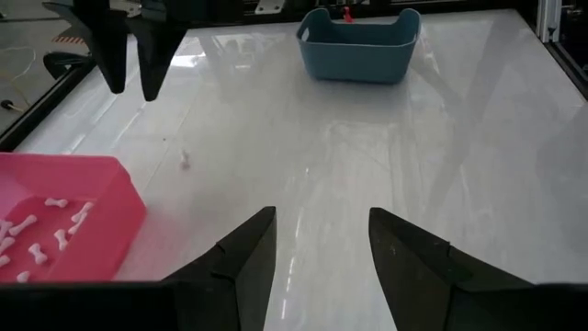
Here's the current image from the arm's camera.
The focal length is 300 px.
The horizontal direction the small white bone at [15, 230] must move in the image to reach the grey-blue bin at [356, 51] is right.
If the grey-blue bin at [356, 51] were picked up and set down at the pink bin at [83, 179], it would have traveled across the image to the left.
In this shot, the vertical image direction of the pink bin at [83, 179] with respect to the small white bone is up.
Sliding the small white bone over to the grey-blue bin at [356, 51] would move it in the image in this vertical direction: up.
